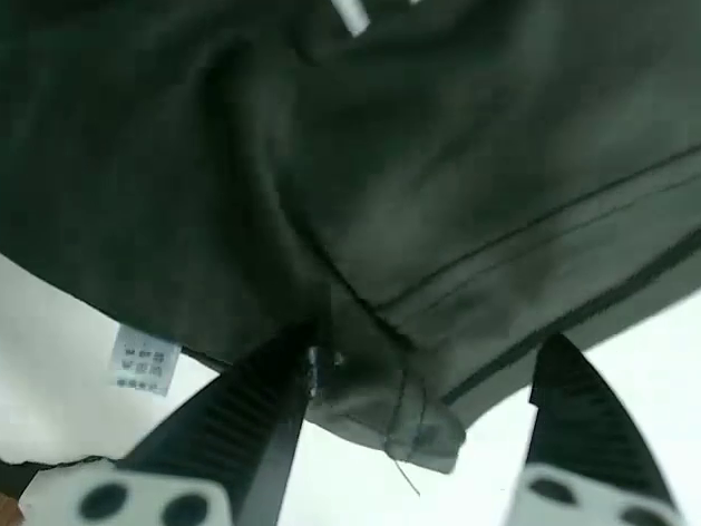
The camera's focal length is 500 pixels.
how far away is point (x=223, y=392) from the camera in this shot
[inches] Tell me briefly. Measured from the camera, point (x=223, y=392) is 4.0 inches away.
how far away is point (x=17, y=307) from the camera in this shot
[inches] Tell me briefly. Measured from the camera, point (x=17, y=307) is 7.3 inches away.
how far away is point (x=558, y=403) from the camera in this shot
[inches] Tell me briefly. Measured from the camera, point (x=558, y=403) is 3.8 inches away.
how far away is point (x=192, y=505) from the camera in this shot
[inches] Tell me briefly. Measured from the camera, point (x=192, y=505) is 2.8 inches away.
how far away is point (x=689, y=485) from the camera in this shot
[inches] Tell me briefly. Measured from the camera, point (x=689, y=485) is 7.4 inches away.
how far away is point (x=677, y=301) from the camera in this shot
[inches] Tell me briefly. Measured from the camera, point (x=677, y=301) is 5.7 inches away.
